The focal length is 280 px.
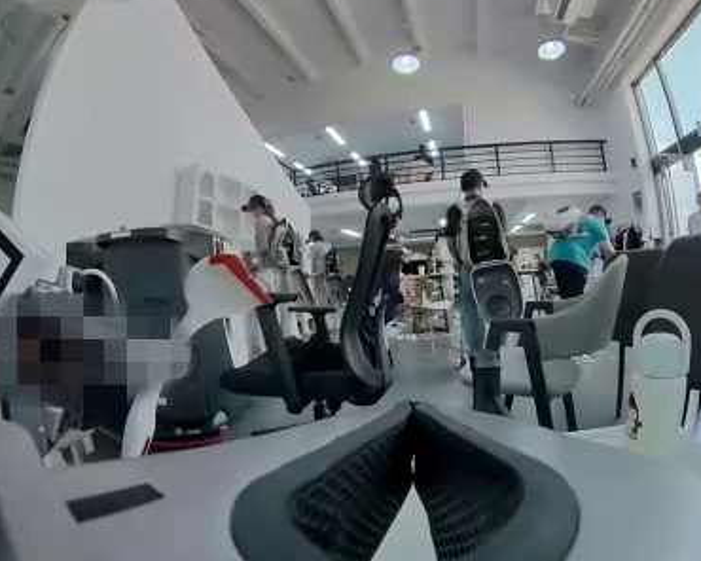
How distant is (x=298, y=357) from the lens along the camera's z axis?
98.9 cm

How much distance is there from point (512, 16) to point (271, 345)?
19.519 ft

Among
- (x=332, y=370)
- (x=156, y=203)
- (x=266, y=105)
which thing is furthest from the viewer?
(x=266, y=105)

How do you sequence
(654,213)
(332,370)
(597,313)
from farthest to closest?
(654,213) > (332,370) > (597,313)

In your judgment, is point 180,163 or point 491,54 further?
point 491,54

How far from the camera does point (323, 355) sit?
102.6 centimetres

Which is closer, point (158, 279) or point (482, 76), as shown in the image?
point (158, 279)

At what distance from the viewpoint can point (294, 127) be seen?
5610 mm

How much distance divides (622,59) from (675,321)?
5.78 meters

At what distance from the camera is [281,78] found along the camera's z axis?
5.47 m

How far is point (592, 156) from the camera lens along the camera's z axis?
398.4cm

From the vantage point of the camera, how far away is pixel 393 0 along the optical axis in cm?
371.4

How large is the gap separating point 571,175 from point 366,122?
13.989 feet

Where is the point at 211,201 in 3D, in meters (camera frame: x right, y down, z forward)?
(-1.397, -0.753, 2.763)

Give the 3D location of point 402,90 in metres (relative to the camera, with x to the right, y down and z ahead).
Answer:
(0.875, -3.734, 4.902)

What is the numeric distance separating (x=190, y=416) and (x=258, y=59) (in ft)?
21.29

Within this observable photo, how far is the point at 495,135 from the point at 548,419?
5.64m

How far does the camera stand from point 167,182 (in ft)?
8.10

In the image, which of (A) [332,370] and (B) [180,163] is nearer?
(A) [332,370]

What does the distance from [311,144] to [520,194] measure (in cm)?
446.1

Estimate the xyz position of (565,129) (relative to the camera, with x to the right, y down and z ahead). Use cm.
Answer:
(405.2, -298.2, 412.7)

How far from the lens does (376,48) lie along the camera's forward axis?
477.2 cm

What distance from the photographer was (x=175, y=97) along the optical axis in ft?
7.82
